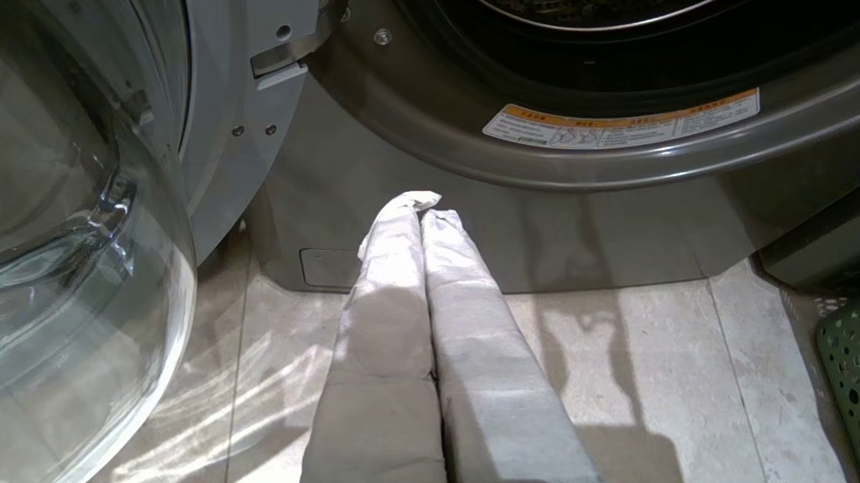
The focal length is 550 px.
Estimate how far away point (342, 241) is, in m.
0.62
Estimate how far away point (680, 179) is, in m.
0.51
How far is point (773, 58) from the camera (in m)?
0.43
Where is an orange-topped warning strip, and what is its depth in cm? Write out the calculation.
Position in the image: (622, 126)
Edge pixels: (482, 132), (756, 114)
Span in pixels = sqrt((756 - 482)^2 + (132 - 114)^2) = 275 px
Physical span: about 24.6 cm
Distance from the camera = focal length * physical span / span in pixels = 550 * 24.6 / 275 = 49.2 cm
